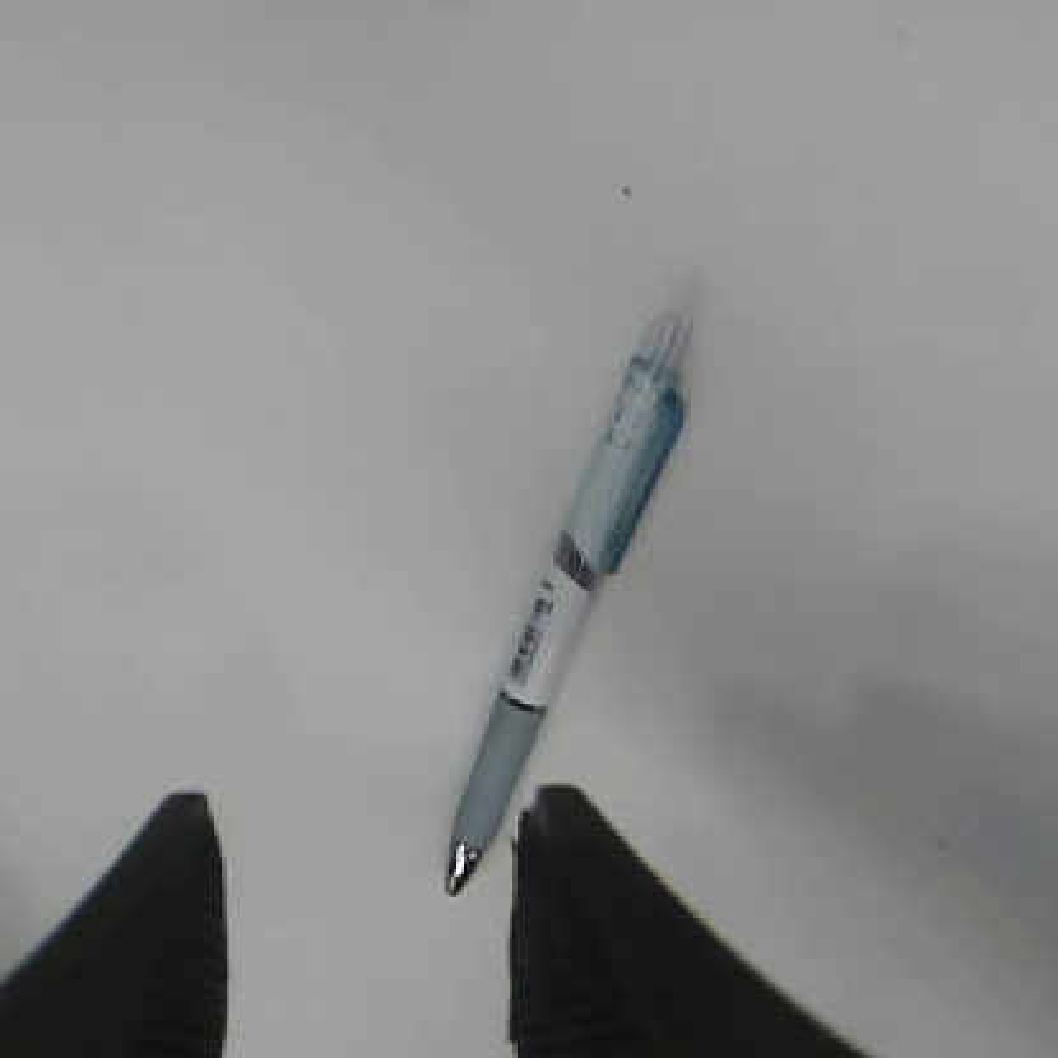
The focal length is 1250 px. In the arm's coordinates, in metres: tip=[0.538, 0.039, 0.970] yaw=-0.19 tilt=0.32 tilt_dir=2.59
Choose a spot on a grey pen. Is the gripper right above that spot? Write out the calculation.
Grey pen: pixel (648, 414)
Where the gripper would land: (576, 440)
Error right in the image ≈ 0.017 m
Error up in the image ≈ 0.008 m
Image right, in the arm's axes = (cos(yaw), sin(yaw)) = (cos(-0.19), sin(-0.19)) = (0.982, -0.189)
Image up, in the arm's axes = (-sin(yaw), cos(yaw)) = (0.189, 0.982)
Move = error right * image right + error up * image up = 0.017 * (0.982, -0.189) + 0.008 * (0.189, 0.982) = (0.018, 0.005) m
Goal = tip + move = (0.538, 0.039) + (0.018, 0.005) = (0.556, 0.044) m
Distance to move = sqrt(0.018^2 + 0.005^2) = 0.019 m
Lined up (within 0.02 m)? 0.019 < 0.02, so yes
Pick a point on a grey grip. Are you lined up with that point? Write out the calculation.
Grey grip: pixel (511, 727)
Where the gripper would land: (576, 440)
Error right in the image ≈ -0.010 m
Error up in the image ≈ -0.066 m
Image right, in the arm's axes = (cos(yaw), sin(yaw)) = (cos(-0.19), sin(-0.19)) = (0.982, -0.189)
Image up, in the arm's axes = (-sin(yaw), cos(yaw)) = (0.189, 0.982)
Move = error right * image right + error up * image up = -0.010 * (0.982, -0.189) + (-0.066) * (0.189, 0.982) = (-0.022, -0.063) m
Goal = tip + move = (0.538, 0.039) + (-0.022, -0.063) = (0.516, -0.024) m
Distance to move = sqrt((-0.022)^2 + (-0.063)^2) = 0.067 m
Lined up (within 0.02 m)? 0.067 >= 0.02, so no
